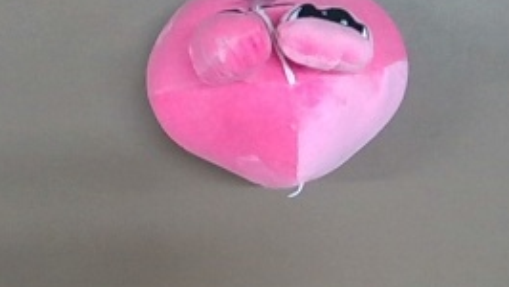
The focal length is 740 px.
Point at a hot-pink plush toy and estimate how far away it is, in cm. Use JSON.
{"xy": [276, 71], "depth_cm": 45.3}
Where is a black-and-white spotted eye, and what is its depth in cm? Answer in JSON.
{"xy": [339, 16], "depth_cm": 44.7}
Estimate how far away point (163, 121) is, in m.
0.53
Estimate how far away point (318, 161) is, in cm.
49.5
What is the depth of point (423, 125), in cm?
61.0
